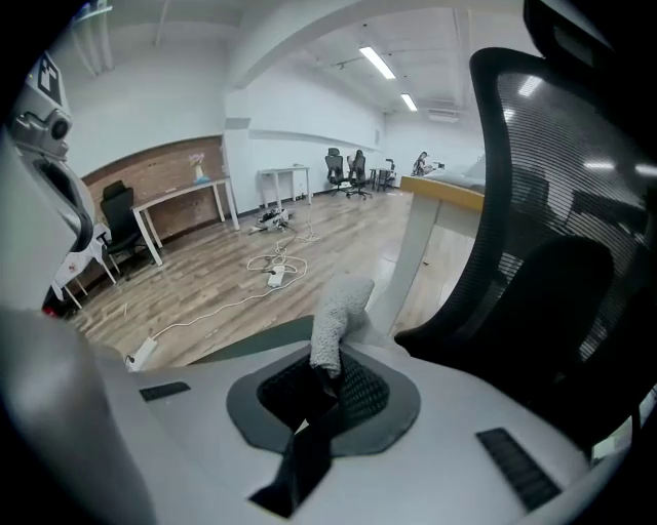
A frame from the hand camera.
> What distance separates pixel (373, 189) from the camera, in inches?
183.7in.
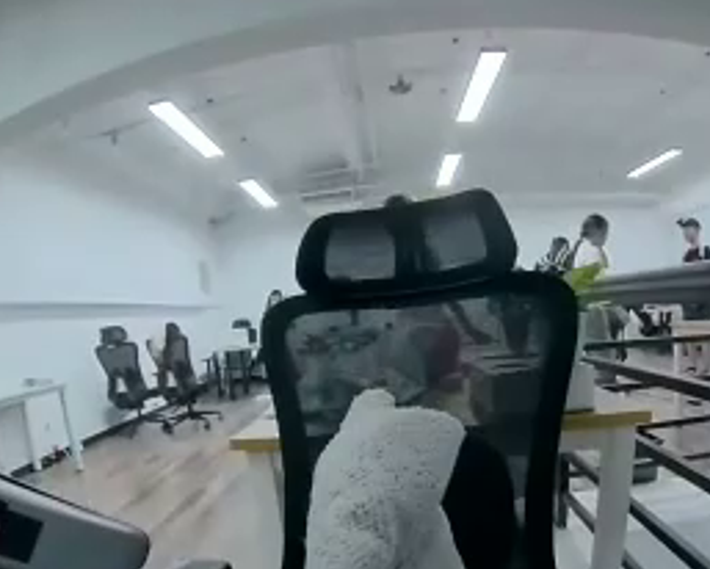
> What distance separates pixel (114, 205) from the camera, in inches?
173.4in.
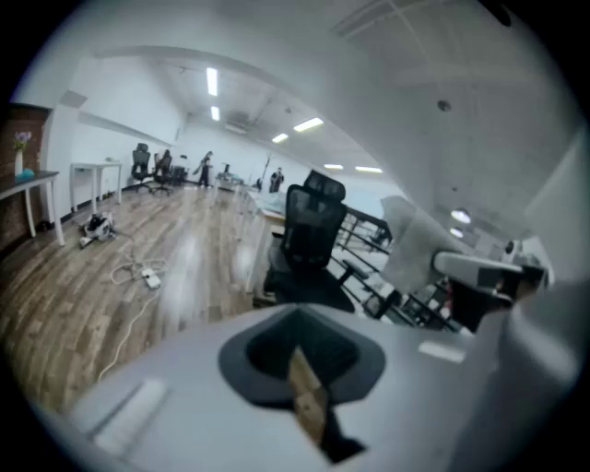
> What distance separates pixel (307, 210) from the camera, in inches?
38.3in.
